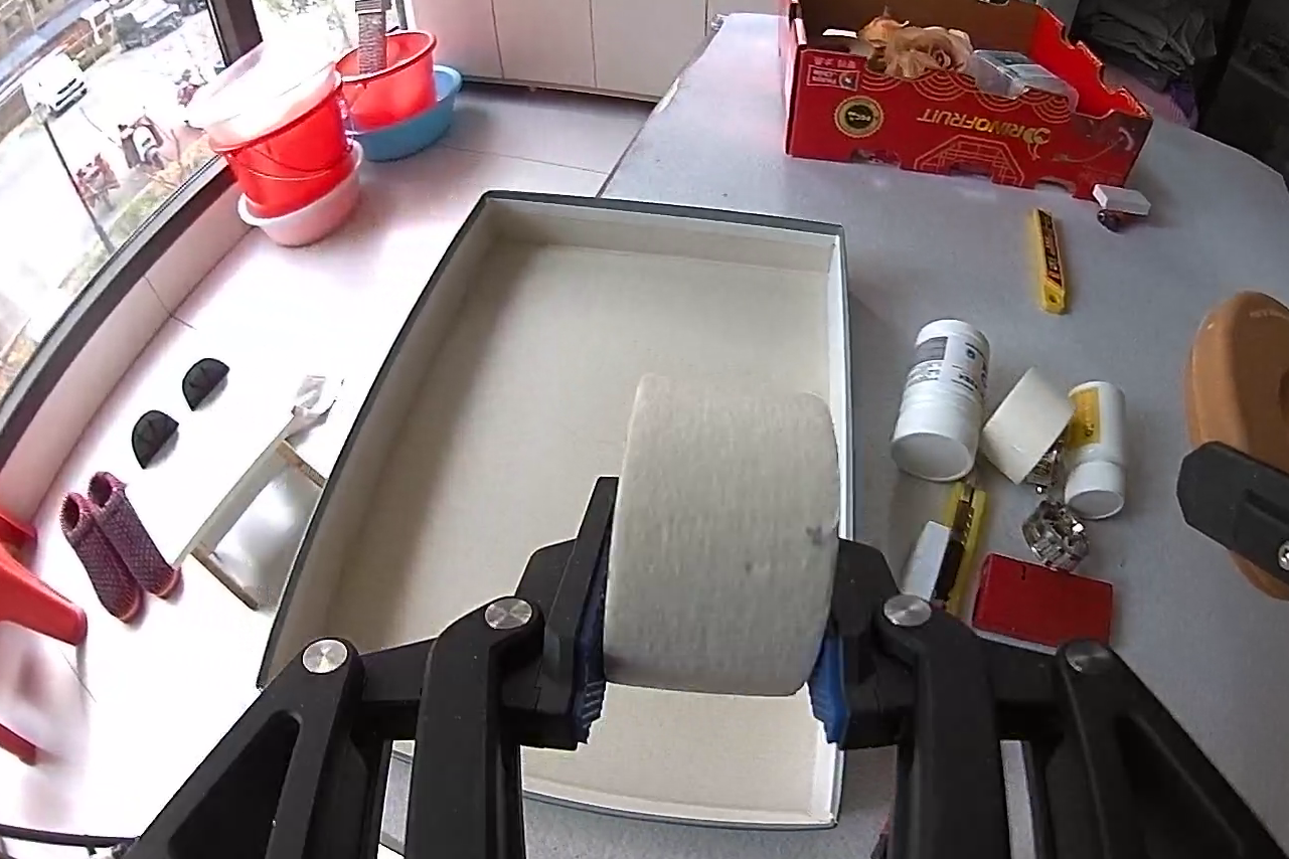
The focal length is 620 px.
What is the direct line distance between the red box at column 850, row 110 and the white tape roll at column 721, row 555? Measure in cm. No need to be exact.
39
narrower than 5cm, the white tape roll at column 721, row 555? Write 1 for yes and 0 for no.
1
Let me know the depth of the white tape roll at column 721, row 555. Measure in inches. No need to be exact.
3
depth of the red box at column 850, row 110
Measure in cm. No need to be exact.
40
